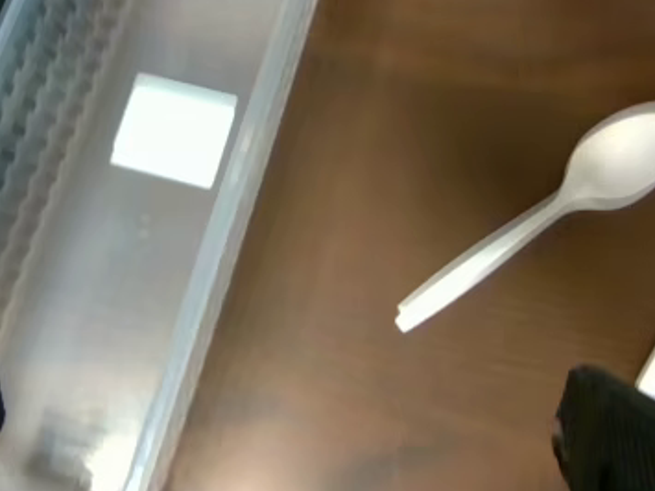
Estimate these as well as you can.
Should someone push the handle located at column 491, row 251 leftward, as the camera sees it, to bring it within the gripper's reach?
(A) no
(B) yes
B
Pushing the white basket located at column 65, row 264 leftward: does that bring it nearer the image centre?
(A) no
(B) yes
A
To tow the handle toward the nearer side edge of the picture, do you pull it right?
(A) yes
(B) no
A
